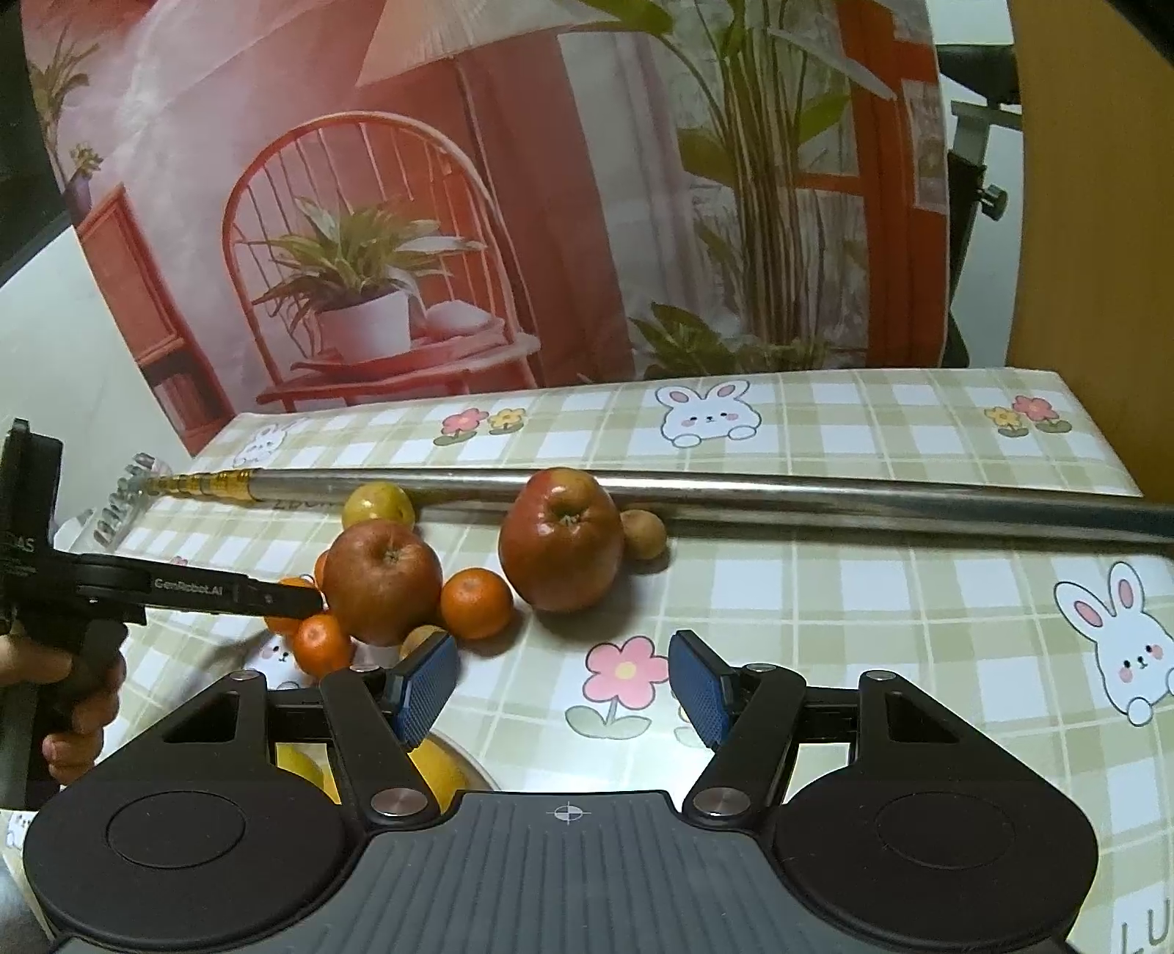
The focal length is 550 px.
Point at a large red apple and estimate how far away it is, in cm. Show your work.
Position in the image: (560, 541)
Opposite edges: (531, 604), (594, 479)
Size in pixels = √((594 − 531)² + (604 − 479)²) = 140 px
Actual size ≈ 6.9 cm
Distance = focal length × actual size ÷ size in pixels = 550 × 6.9 ÷ 140 = 27.1 cm
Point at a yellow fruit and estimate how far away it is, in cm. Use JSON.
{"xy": [373, 501], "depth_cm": 33.9}
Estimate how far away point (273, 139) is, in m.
0.503
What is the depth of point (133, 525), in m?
0.551
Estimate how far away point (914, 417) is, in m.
0.345
